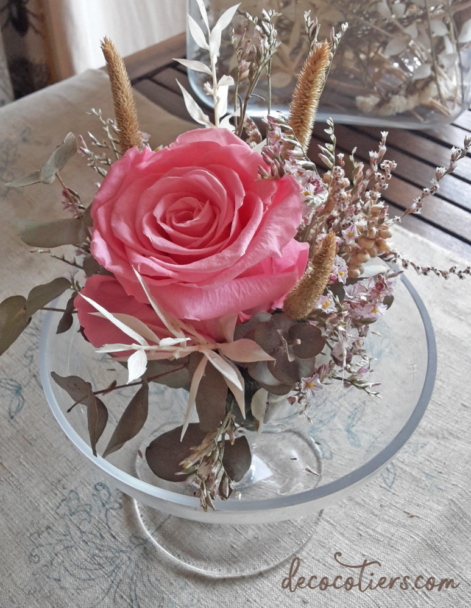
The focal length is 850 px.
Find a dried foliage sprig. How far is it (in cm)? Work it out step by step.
Location: (122, 98)
Opposite edges: (108, 38), (133, 146)
Span in pixels = √((133 - 108)² + (146 - 38)²) = 111 px
Physical span ≈ 3.4 cm
Depth = focal length × physical span / span in pixels = 850 × 3.4 / 111 = 26.0 cm
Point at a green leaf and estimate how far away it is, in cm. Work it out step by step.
Location: (88, 400)
Opposite edges: (69, 375), (102, 433)
Span in pixels = √((102 - 69)² + (433 - 375)²) = 67 px
Physical span ≈ 2.2 cm
Depth = focal length × physical span / span in pixels = 850 × 2.2 / 67 = 27.9 cm
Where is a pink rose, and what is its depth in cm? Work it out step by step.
Location: (200, 226)
Opposite edges: (95, 197), (306, 259)
Span in pixels = √((306 - 95)² + (259 - 197)²) = 220 px
Physical span ≈ 6.4 cm
Depth = focal length × physical span / span in pixels = 850 × 6.4 / 220 = 24.7 cm
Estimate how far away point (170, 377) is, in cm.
27.0
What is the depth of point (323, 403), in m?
0.331
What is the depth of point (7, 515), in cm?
34.3
